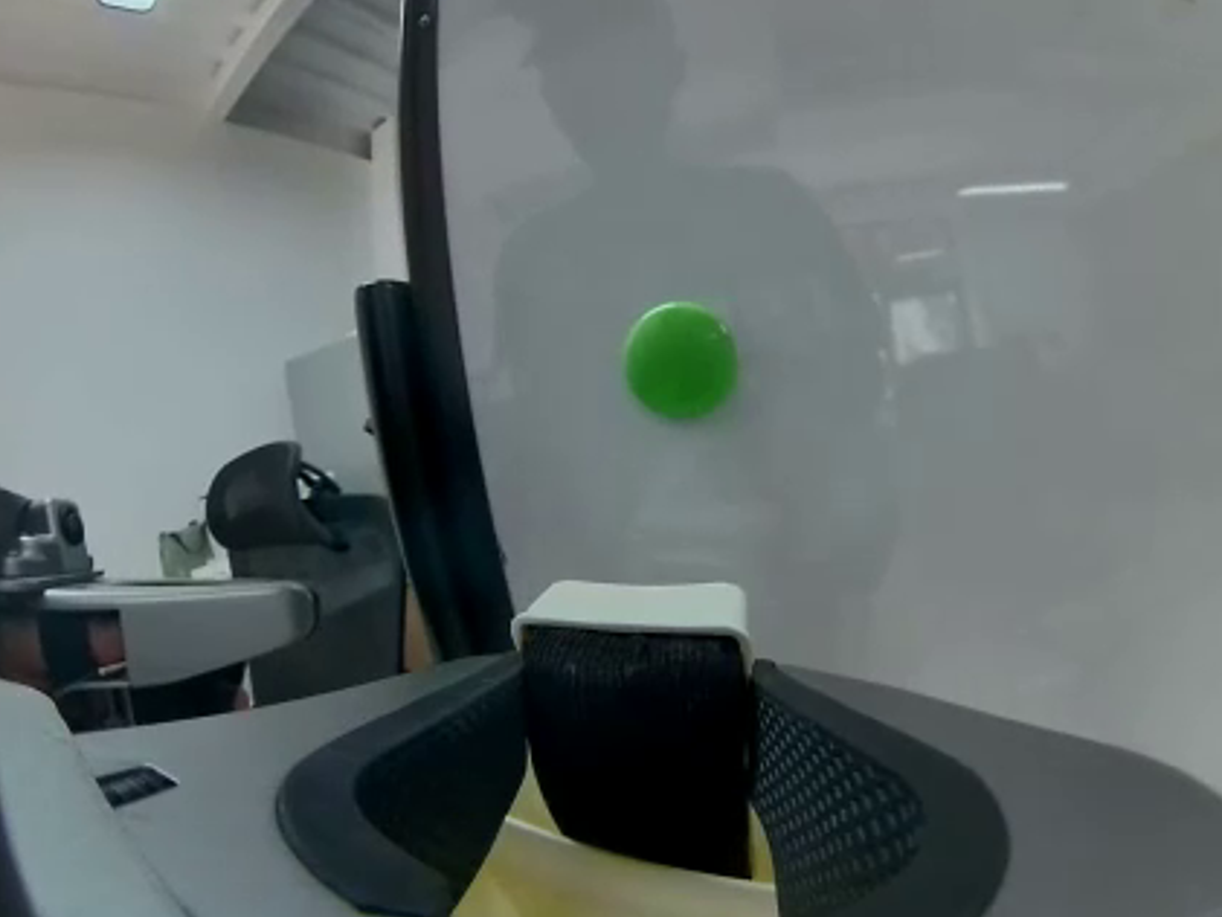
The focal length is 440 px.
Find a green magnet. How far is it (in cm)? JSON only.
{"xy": [680, 358], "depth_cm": 12.5}
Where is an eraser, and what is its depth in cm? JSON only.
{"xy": [631, 738], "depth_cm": 8.1}
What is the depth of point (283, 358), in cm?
190.2
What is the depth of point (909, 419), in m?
0.114
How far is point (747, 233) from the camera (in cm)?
11.9
